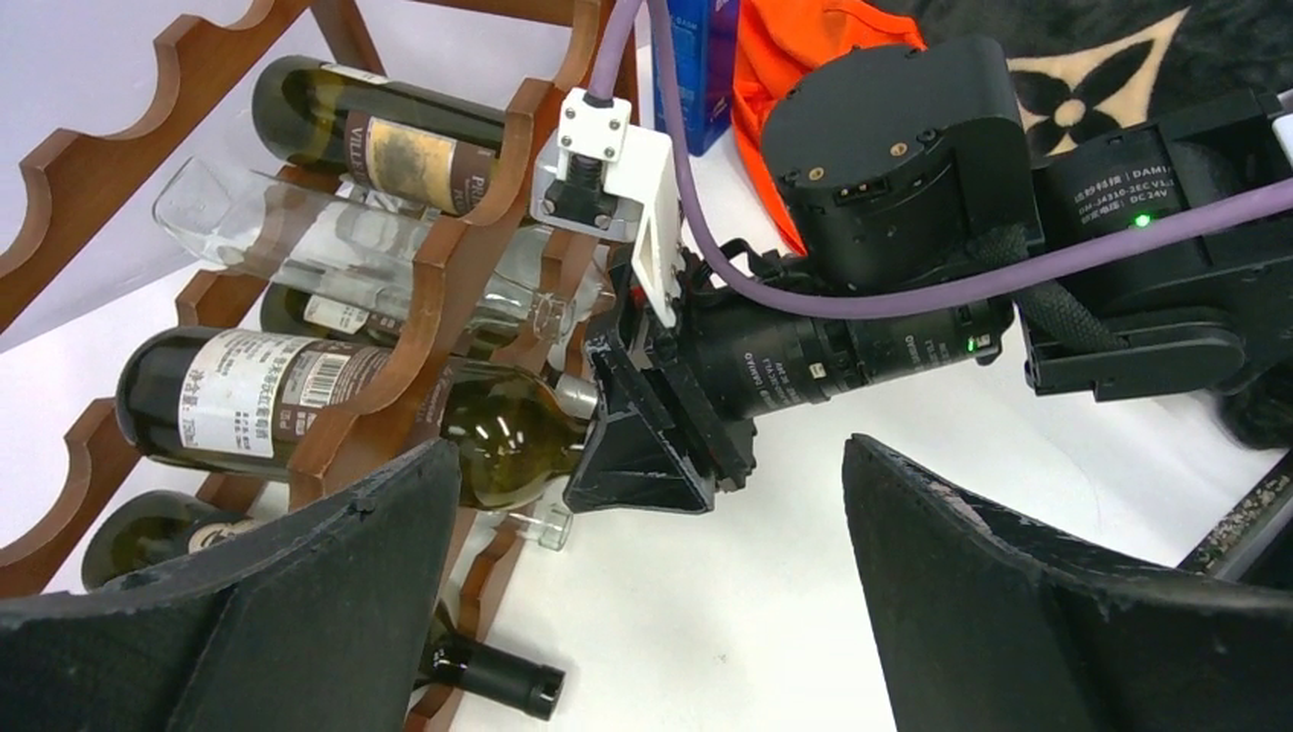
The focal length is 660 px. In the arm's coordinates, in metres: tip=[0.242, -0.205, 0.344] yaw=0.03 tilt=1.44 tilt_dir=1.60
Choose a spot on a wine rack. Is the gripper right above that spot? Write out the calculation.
Wine rack: pixel (87, 171)
Going straight down, the gripper lands at: (668, 662)
Offset right in the picture ~ -0.274 m
Offset up in the picture ~ 0.186 m
Picture right, in the arm's axes = (cos(yaw), sin(yaw)) = (cos(0.03), sin(0.03)) = (1.000, 0.030)
Picture up, in the arm's axes = (-sin(yaw), cos(yaw)) = (-0.030, 1.000)
Move = offset right * picture right + offset up * picture up = -0.274 * (1.000, 0.030) + 0.186 * (-0.030, 1.000) = (-0.280, 0.178) m
New position = tip + move = (0.242, -0.205) + (-0.280, 0.178) = (-0.038, -0.027) m
Distance to move = sqrt((-0.280)**2 + 0.178**2) = 0.332 m
Lined up (within 0.02 m)? 0.332 >= 0.02, so no
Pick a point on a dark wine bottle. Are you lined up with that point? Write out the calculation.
Dark wine bottle: pixel (163, 525)
Going straight down, the gripper lands at: (668, 662)
Offset right in the picture ~ -0.305 m
Offset up in the picture ~ 0.067 m
Picture right, in the arm's axes = (cos(yaw), sin(yaw)) = (cos(0.03), sin(0.03)) = (1.000, 0.030)
Picture up, in the arm's axes = (-sin(yaw), cos(yaw)) = (-0.030, 1.000)
Move = offset right * picture right + offset up * picture up = -0.305 * (1.000, 0.030) + 0.067 * (-0.030, 1.000) = (-0.307, 0.058) m
New position = tip + move = (0.242, -0.205) + (-0.307, 0.058) = (-0.065, -0.147) m
Distance to move = sqrt((-0.307)**2 + 0.058**2) = 0.312 m
Lined up (within 0.02 m)? 0.312 >= 0.02, so no
